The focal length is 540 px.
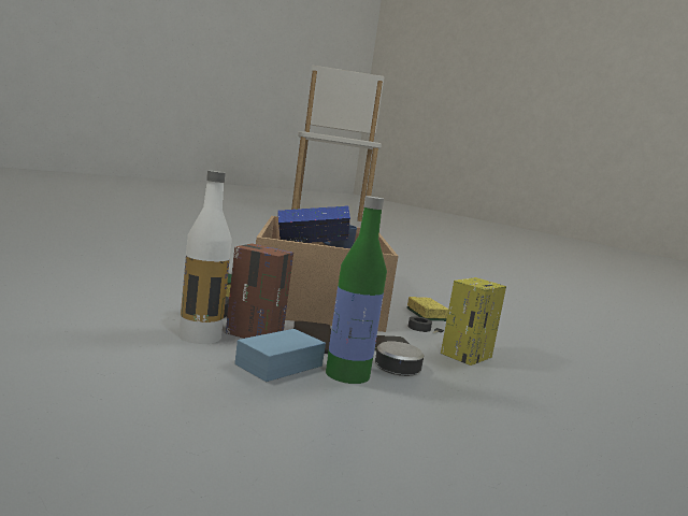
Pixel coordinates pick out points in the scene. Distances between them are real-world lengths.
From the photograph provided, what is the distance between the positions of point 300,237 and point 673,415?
86.9 centimetres

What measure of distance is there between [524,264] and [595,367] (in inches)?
53.34

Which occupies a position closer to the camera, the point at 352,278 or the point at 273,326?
the point at 352,278

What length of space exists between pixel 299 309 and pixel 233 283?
0.196 m

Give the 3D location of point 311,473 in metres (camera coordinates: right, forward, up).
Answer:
(-0.038, 0.614, -0.245)

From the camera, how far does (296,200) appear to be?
2.833 meters

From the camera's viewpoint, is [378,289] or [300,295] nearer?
[378,289]

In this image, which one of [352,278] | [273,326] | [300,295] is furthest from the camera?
[300,295]

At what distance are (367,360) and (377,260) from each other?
166 millimetres

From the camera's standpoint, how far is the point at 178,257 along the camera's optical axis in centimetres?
159.8

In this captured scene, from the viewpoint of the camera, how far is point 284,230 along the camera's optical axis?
1337 mm

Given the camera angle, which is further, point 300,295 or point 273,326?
point 300,295

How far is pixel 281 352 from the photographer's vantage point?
0.851 meters

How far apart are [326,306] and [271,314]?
19.6 centimetres

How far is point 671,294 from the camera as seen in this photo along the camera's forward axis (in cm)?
223.9

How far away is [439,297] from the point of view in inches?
61.96

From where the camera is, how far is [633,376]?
1115 millimetres

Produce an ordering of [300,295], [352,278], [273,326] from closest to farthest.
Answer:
[352,278]
[273,326]
[300,295]

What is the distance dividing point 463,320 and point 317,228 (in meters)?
0.466

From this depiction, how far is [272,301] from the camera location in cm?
97.9

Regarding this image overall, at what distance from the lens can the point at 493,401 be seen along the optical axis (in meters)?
0.888

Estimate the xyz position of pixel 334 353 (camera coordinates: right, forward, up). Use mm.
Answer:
(-15, 878, -155)

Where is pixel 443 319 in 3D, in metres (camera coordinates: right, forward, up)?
(0.244, 1.324, -0.152)
